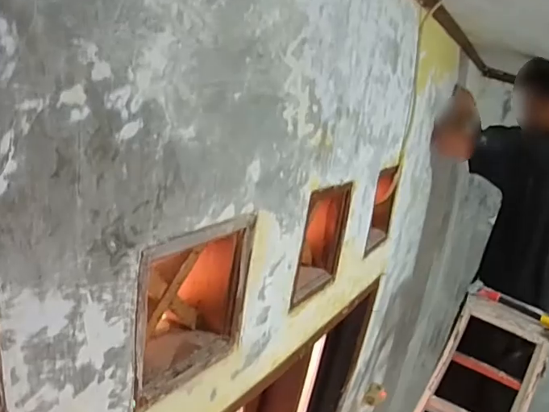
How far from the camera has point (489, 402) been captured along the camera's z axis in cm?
174.8

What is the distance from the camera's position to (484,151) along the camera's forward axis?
149.4 cm

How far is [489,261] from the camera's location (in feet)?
5.293

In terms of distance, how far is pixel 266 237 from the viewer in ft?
2.181

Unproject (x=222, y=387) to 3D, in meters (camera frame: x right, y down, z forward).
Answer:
(-0.070, 0.258, 0.673)

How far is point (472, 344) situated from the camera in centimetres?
171.4

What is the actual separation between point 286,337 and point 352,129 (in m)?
0.379

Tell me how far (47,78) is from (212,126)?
8.12 inches

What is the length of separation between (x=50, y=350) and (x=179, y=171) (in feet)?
0.661

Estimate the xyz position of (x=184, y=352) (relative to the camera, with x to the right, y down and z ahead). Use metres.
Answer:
(-0.111, 0.183, 0.595)

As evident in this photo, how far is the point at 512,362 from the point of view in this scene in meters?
1.670

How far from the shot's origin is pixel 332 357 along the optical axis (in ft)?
4.602

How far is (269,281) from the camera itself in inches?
28.06

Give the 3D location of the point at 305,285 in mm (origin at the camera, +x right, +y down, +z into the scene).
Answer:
(56, 139, 878)

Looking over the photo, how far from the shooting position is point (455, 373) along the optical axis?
6.125 ft
